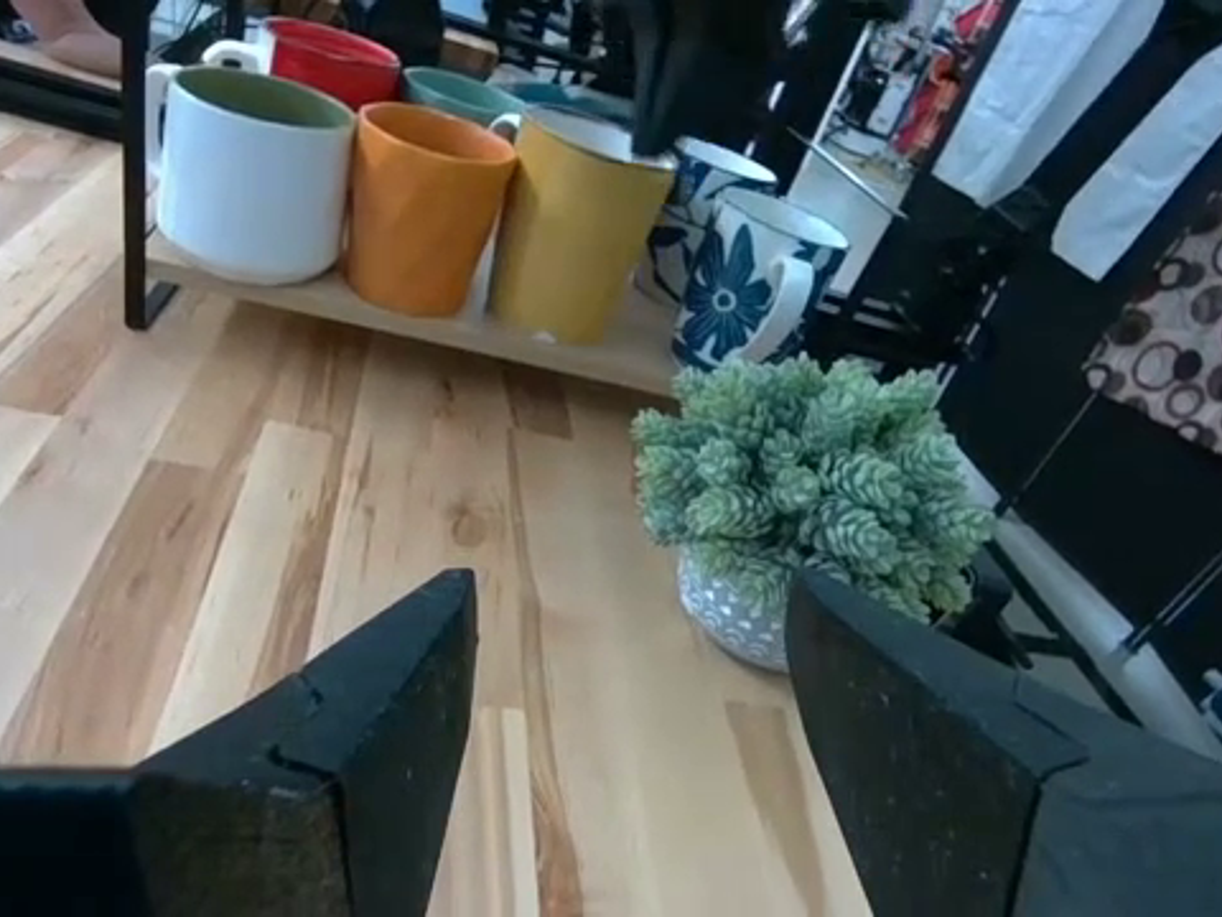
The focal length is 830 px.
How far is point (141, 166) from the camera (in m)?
0.417
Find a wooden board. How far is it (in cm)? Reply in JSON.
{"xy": [627, 360], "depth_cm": 52.4}
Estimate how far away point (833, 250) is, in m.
0.494
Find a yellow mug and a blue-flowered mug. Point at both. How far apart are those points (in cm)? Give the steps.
Yellow mug: at (589, 192), depth ≈ 44.5 cm
Blue-flowered mug: at (770, 255), depth ≈ 46.8 cm
Difference across the image ≈ 10.7 cm
Depth difference = 46.8 - 44.5 = 2.3 cm
Total distance = √(difference across the image² + depth difference²) = √(10.7² + 2.3²) = 10.9 cm
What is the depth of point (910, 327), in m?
0.863
